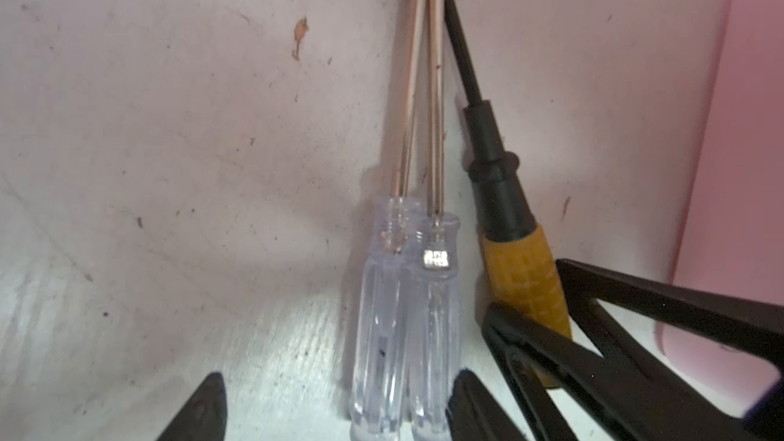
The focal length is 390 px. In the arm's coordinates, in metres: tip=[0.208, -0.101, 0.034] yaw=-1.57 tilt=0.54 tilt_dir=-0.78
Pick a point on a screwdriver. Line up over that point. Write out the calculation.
Screwdriver: pixel (380, 338)
Where the gripper would land: (295, 345)
Offset right in the image ≈ 0.021 m
Offset up in the image ≈ 0.004 m
Image right, in the arm's axes = (cos(yaw), sin(yaw)) = (cos(-1.57), sin(-1.57)) = (0.001, -1.000)
Image up, in the arm's axes = (-sin(yaw), cos(yaw)) = (1.000, 0.001)
Move = offset right · image right + offset up · image up = 0.021 · (0.001, -1.000) + 0.004 · (1.000, 0.001) = (0.004, -0.021) m
Target = tip + move = (0.208, -0.101) + (0.004, -0.021) = (0.212, -0.122) m
Distance to move = √(0.004² + (-0.021)²) = 0.021 m
Lined up to begin with (within 0.02 m)? 0.021 ≥ 0.02, so no
